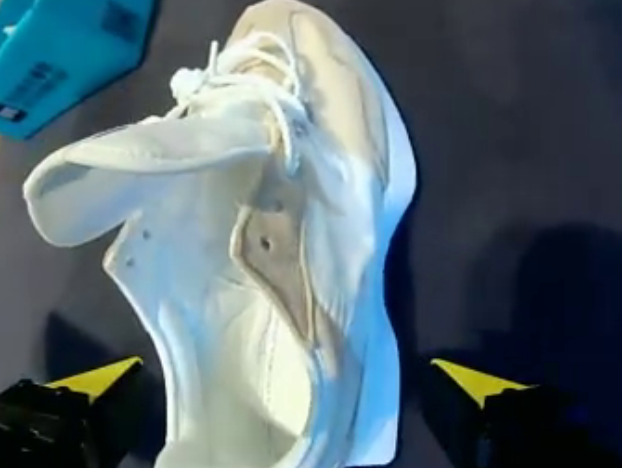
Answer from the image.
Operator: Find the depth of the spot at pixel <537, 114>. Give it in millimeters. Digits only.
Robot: 181
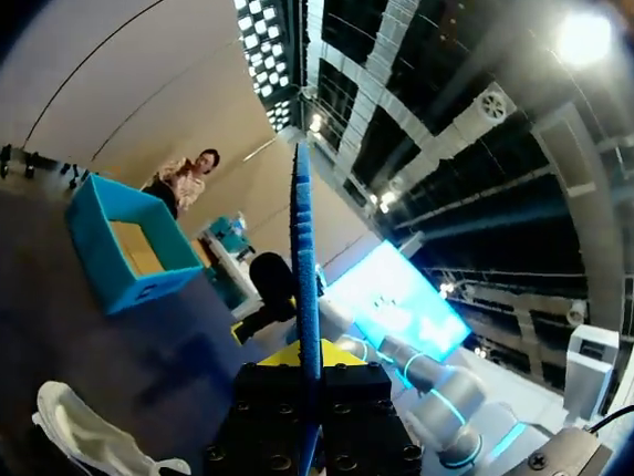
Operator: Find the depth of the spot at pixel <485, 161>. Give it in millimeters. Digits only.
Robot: 3027
